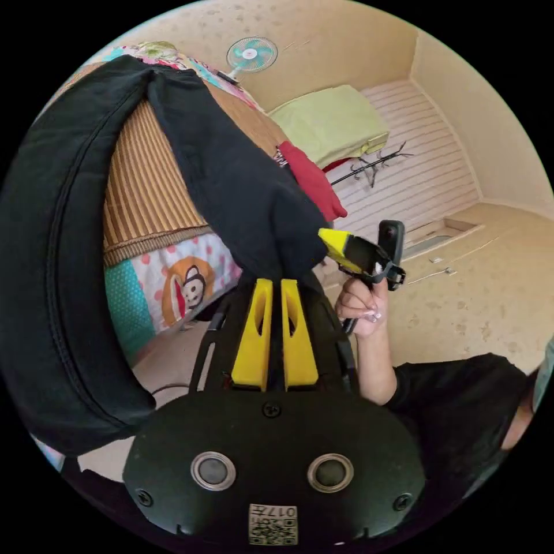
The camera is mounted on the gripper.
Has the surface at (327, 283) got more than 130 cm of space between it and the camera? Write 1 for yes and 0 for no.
1

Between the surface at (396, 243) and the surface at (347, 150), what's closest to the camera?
The surface at (396, 243).

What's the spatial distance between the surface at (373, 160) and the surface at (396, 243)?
~246.0 cm.

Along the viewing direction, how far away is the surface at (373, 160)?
~166.5 cm.

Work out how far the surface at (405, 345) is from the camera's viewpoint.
~65.0 cm.

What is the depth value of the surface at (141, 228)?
~11.7 cm.

